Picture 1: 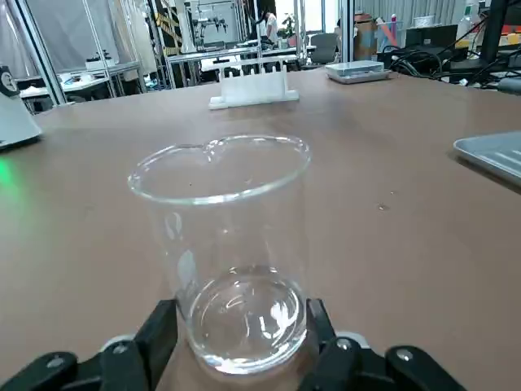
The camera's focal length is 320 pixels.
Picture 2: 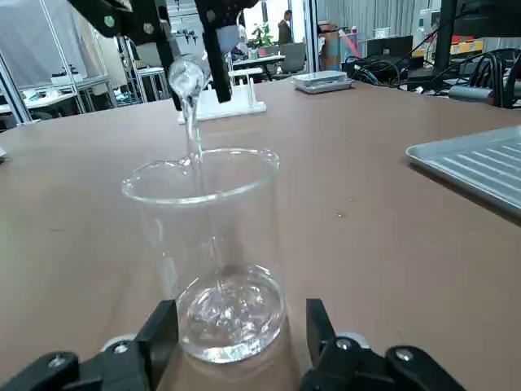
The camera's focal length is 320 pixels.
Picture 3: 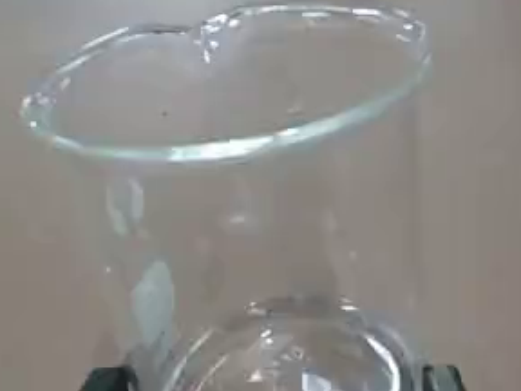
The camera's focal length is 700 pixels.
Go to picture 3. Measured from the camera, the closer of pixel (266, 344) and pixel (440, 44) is pixel (266, 344).
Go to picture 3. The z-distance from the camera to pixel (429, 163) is 28.4 cm.
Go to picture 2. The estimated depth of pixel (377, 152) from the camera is 42.7 cm.
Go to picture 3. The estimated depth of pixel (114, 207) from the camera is 16.6 cm.
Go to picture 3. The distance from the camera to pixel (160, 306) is 16.6 cm.
